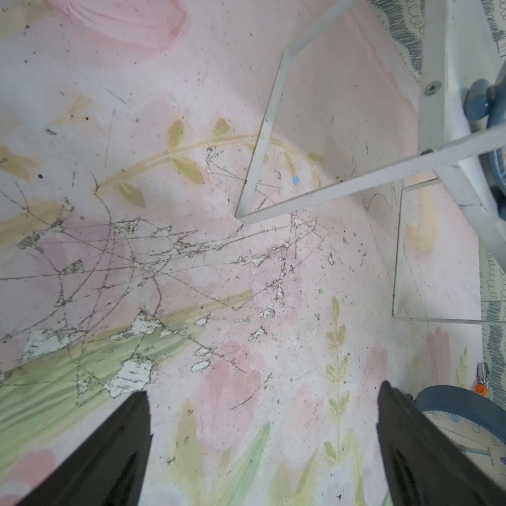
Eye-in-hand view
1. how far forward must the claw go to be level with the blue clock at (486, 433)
approx. 12.6 centimeters
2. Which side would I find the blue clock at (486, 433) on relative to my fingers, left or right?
right
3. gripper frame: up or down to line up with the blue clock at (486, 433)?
down
